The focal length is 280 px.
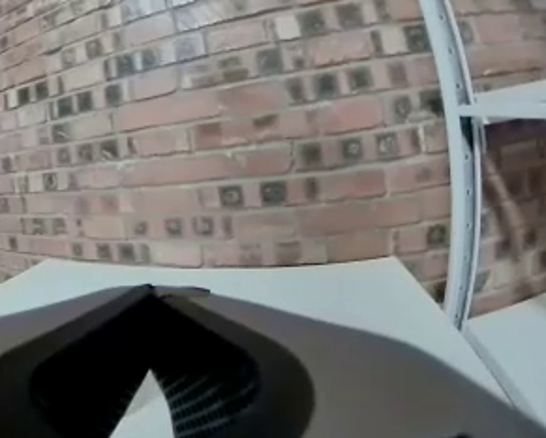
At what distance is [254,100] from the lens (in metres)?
0.513

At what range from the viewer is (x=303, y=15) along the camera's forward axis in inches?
18.59

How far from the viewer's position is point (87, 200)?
56.5cm

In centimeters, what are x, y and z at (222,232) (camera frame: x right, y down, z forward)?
(-9.9, 2.8, 58.0)

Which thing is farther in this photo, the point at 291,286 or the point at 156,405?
the point at 291,286

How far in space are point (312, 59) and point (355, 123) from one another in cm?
14.1

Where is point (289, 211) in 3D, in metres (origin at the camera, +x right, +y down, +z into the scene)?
(0.032, -0.014, 0.568)

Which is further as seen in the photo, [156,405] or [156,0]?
[156,0]

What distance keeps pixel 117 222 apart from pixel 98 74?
35.6 centimetres

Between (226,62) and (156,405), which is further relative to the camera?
(226,62)

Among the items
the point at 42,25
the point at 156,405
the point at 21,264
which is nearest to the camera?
the point at 156,405

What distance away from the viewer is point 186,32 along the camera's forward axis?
473mm

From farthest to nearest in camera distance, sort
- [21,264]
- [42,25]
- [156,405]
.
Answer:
[21,264], [42,25], [156,405]

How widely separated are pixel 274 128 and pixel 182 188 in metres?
0.219

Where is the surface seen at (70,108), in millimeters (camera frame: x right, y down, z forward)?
(-465, -251, 506)

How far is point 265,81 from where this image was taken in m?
0.504

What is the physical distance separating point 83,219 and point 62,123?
0.820 feet

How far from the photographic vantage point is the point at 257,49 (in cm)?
48.7

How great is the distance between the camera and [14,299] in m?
0.402

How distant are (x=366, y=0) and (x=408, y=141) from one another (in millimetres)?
272

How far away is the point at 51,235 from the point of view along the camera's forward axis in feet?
1.949

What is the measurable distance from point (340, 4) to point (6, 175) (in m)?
0.950

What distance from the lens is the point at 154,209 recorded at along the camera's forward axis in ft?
1.868
